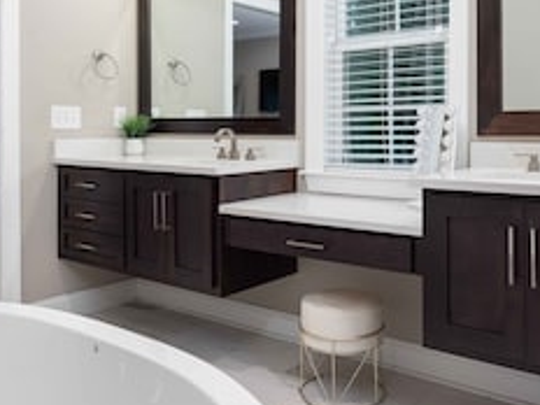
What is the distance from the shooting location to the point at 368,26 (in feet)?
8.75

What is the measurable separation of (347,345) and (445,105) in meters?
1.07

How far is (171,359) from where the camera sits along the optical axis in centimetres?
149

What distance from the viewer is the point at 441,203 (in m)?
1.95

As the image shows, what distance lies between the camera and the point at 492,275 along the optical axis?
6.12 ft

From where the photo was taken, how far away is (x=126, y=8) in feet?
12.0

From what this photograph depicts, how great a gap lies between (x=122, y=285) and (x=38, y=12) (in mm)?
1730

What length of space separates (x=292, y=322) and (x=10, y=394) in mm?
1493

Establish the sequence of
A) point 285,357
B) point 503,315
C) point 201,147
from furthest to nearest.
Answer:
point 201,147 → point 285,357 → point 503,315

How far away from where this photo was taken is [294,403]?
2.44 meters

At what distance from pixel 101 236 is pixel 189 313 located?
0.71 metres

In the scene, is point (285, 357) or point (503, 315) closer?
point (503, 315)

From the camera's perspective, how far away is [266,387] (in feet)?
8.51

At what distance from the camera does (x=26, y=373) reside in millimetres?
1822

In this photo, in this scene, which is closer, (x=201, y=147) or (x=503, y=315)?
(x=503, y=315)

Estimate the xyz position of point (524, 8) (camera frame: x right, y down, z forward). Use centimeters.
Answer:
(104, -79, 215)

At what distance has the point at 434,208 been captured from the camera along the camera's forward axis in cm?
197

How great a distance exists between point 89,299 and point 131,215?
0.88 meters

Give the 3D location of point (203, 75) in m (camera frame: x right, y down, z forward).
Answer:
(-0.38, -0.78, 3.40)

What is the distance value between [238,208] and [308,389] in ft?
2.67

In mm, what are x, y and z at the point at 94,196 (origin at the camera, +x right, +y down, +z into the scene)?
(-943, -64, 3302)

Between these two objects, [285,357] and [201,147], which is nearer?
[285,357]

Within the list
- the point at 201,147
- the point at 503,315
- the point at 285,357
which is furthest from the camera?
the point at 201,147
